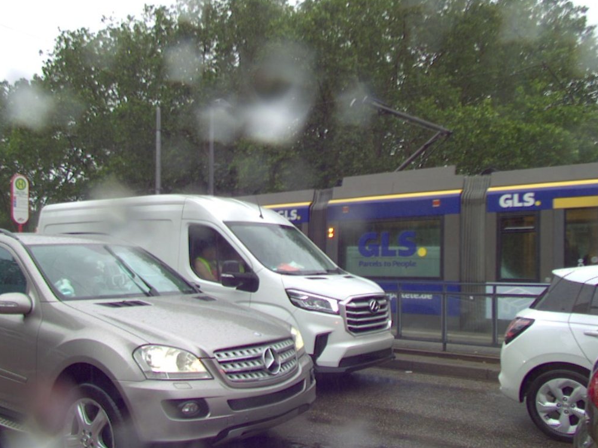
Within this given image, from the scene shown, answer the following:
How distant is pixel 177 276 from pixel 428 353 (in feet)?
15.6

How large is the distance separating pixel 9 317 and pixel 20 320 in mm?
185

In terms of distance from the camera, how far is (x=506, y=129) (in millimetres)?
31726

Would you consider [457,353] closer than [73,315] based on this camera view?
No

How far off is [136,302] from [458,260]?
348 inches

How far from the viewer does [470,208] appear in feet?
38.8

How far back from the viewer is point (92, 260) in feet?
16.2

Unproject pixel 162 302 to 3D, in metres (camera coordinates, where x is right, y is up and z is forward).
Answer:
(-0.97, -0.55, 4.16)

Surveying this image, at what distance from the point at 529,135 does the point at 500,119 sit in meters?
6.62

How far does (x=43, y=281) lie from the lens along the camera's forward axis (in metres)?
4.19

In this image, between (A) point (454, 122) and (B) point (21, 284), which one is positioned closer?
(B) point (21, 284)

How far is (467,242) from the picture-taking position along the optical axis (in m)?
11.9

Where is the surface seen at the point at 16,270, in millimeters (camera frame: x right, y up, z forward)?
(-2459, -398, 4921)

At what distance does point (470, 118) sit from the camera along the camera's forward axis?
104 feet

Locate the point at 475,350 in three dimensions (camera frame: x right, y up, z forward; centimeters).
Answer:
(247, -177, 884)

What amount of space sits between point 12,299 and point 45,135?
4318cm

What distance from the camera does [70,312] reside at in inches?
153

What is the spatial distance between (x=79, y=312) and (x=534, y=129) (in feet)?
101

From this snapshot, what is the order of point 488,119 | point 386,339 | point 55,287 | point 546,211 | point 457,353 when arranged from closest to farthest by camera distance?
point 55,287, point 386,339, point 457,353, point 546,211, point 488,119

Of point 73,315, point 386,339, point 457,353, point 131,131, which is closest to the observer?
point 73,315

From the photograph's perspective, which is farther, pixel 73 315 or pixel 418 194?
pixel 418 194

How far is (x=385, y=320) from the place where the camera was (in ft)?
23.4

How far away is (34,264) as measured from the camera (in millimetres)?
4299
